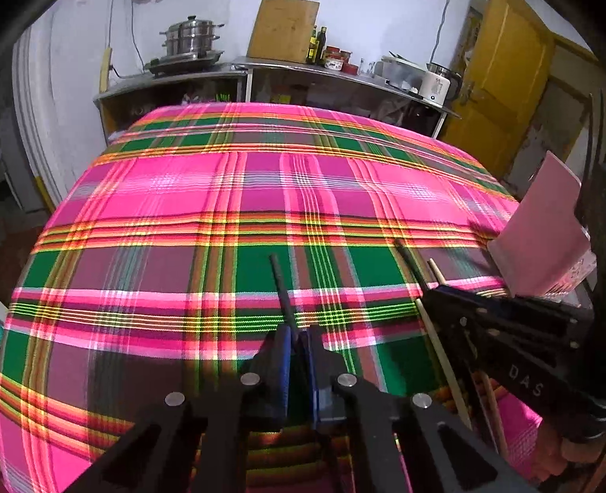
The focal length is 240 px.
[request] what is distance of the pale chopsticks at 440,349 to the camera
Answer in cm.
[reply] about 13.0 cm
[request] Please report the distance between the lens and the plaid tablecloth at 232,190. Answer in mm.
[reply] about 198 mm
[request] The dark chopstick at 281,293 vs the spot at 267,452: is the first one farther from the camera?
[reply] yes
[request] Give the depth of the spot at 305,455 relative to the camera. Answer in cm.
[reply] about 8.3 cm
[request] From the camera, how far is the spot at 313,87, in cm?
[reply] about 119.2 cm
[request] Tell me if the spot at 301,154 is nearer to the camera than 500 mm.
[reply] yes
